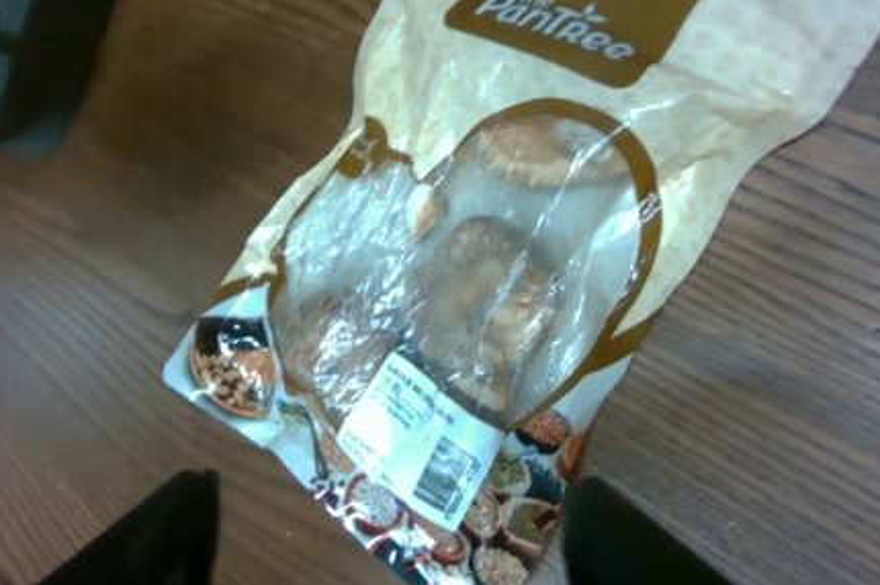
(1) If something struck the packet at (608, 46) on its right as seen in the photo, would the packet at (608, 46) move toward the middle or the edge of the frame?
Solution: The middle
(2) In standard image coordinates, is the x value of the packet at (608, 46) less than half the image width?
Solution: No
